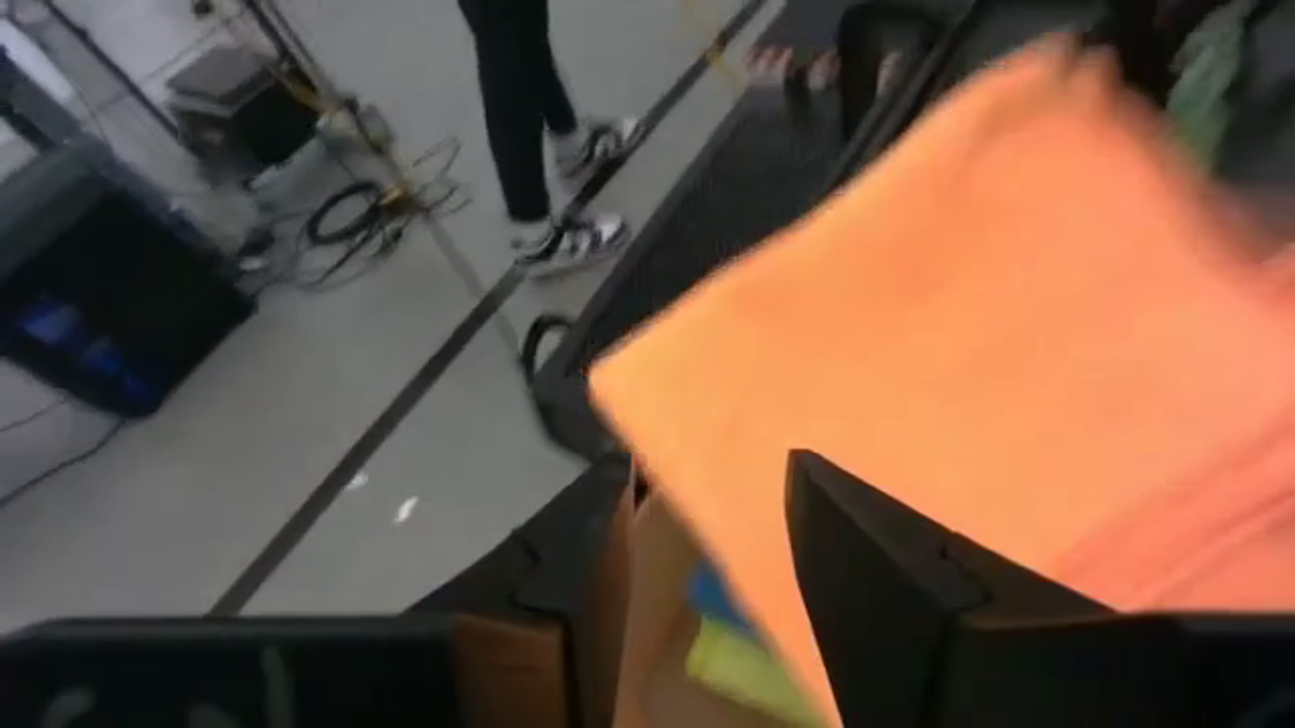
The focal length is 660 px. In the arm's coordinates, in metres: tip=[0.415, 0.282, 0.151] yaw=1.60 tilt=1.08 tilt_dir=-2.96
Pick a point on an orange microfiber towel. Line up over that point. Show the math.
Orange microfiber towel: at (1004, 332)
Spot straight below the gripper: (780, 639)
Offset right in the picture ≈ 0.077 m
Offset up in the picture ≈ 0.076 m
Picture right, in the arm's axes = (cos(yaw), sin(yaw)) = (cos(1.60), sin(1.60)) = (-0.029, 1.000)
Picture up, in the arm's axes = (-sin(yaw), cos(yaw)) = (-1.000, -0.029)
Move = offset right × picture right + offset up × picture up = 0.077 × (-0.029, 1.000) + 0.076 × (-1.000, -0.029) = (-0.078, 0.075) m
Goal = tip + move = (0.415, 0.282) + (-0.078, 0.075) = (0.337, 0.357) m
Distance to move = √((-0.078)² + 0.075²) = 0.108 m
Lined up before moving (within 0.02 m)? 0.108 ≥ 0.02, so no
